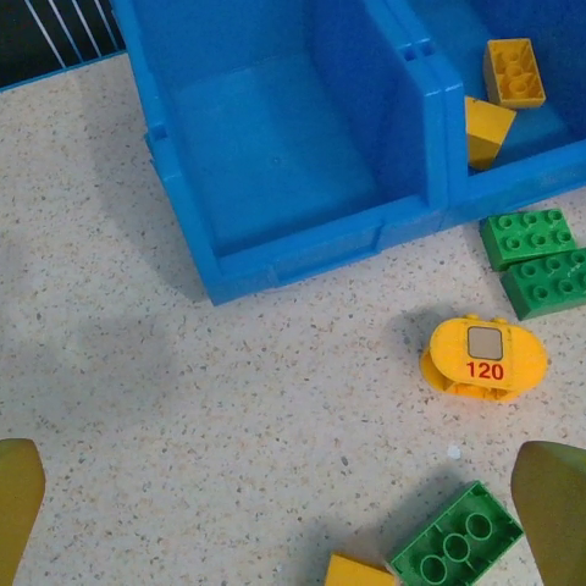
To centre the green lego located at (520, 237) in the next shot, should the wrist yaw left or right?
A: right B: left
A: right
If the green lego located at (520, 237) is the target, which direction of camera turn would worsen the aim, left or right?
A: left B: right
A: left
